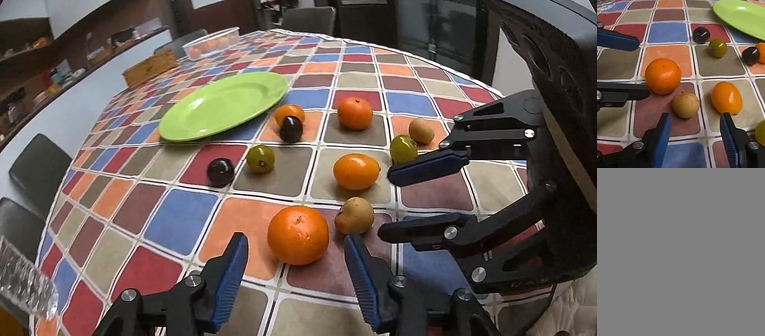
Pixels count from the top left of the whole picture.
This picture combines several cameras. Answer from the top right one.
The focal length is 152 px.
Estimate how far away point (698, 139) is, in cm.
13.6
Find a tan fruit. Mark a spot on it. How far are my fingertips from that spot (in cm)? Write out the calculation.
Where the fingertips would meet: at (696, 117), depth ≈ 12.9 cm
Tan fruit: at (685, 104), depth ≈ 13.7 cm
Ahead = object depth − fingertip depth = 13.7 − 12.9 = 0.8 cm
Right of the fingertips ≈ -1.0 cm
Down from the fingertips ≈ -0.9 cm
Total distance = √(ahead² + right² + down²) = √(0.8² + (-1.0)² + (-0.9)²) = 1.6 cm
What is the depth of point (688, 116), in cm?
14.2
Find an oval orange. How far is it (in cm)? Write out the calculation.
Position in the image: (726, 98)
Edges: (710, 98), (742, 98)
Span in pixels = 742 − 710 = 32 px
Physical span ≈ 3.2 cm
Distance from the camera = focal length × physical span ÷ span in pixels = 152 × 3.2 ÷ 32 = 15.2 cm
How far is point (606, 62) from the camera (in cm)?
19.2
